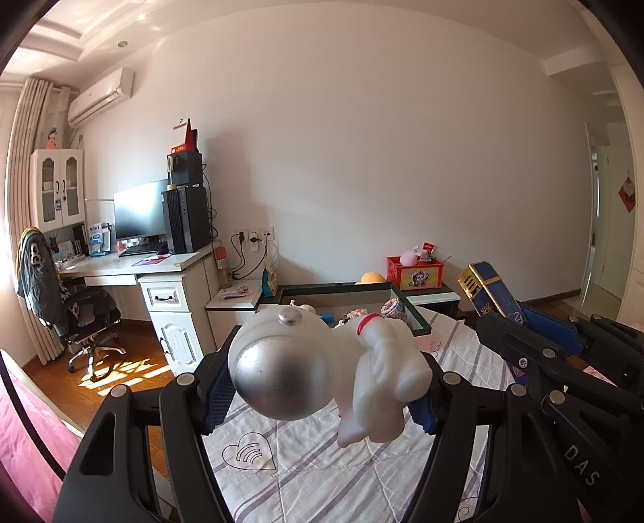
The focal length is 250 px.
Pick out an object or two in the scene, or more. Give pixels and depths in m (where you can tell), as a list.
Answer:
- box [489, 292]
- tray [342, 288]: 0.611 m

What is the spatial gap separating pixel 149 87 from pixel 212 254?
1.53 metres

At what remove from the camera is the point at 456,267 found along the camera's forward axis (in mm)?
1633

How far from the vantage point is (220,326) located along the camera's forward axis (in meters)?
1.32

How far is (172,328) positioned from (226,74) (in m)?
1.70

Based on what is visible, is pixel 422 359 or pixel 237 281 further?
pixel 237 281

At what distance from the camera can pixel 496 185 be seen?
4.823 ft

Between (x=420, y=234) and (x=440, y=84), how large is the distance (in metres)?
1.17

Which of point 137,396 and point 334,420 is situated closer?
point 137,396

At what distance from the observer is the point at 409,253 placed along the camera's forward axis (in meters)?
1.45

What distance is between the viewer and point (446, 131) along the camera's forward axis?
1389 millimetres

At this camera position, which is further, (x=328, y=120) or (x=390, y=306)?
(x=328, y=120)

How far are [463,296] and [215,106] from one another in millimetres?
2307

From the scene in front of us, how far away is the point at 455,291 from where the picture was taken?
5.506 feet

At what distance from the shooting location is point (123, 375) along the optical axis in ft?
3.87

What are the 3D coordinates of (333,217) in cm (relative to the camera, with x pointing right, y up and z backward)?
(11.2, 29.8, -154.5)

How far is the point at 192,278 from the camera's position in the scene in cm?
118.2

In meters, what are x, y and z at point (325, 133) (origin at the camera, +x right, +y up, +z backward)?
(0.061, 0.827, -1.412)
